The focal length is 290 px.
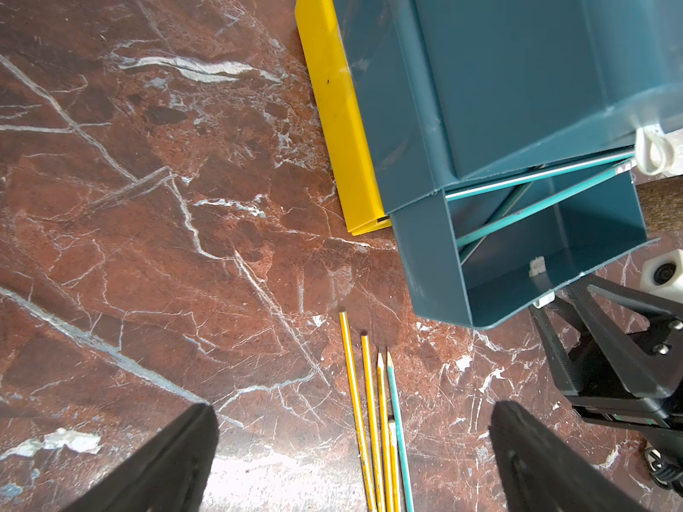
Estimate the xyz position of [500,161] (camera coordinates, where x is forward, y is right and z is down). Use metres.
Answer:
(0.118, 0.067, -0.037)

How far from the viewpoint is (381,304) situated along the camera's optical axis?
287 mm

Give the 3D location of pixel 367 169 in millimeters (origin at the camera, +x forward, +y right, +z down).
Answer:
(211, 20, -60)

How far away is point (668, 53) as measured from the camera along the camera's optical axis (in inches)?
2.96

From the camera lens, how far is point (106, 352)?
214mm

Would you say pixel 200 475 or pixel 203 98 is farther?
pixel 203 98

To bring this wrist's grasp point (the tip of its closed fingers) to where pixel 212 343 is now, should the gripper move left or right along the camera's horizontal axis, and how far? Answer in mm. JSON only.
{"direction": "left", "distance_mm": 107}

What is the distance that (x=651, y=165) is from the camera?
136 mm

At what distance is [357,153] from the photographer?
214 mm

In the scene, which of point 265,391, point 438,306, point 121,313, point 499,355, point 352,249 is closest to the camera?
point 438,306

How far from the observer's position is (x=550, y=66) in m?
0.089

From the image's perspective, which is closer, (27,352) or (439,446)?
(27,352)

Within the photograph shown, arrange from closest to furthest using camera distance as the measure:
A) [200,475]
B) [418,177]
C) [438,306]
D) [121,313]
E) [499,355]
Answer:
[200,475]
[418,177]
[438,306]
[121,313]
[499,355]

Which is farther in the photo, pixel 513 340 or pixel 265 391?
pixel 513 340

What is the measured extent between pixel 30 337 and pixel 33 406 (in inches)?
1.68

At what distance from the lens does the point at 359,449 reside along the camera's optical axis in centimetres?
26.9

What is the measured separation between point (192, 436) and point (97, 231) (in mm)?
201

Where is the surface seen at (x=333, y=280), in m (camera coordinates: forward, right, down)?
(0.273, -0.007, 0.022)

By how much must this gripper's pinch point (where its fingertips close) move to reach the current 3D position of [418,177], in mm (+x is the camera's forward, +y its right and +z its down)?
(66, 40, -92)

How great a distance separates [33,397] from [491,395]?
40.1cm

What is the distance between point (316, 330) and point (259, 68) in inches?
9.14

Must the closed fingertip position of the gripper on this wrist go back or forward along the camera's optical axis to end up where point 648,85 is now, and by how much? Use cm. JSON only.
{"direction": "back", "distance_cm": 2.1}

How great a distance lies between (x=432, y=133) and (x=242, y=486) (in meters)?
0.278

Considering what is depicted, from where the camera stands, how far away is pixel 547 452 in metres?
0.067

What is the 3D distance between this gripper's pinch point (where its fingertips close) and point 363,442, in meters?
0.204

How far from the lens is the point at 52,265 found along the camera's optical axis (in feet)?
0.684

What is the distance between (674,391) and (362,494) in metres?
0.243
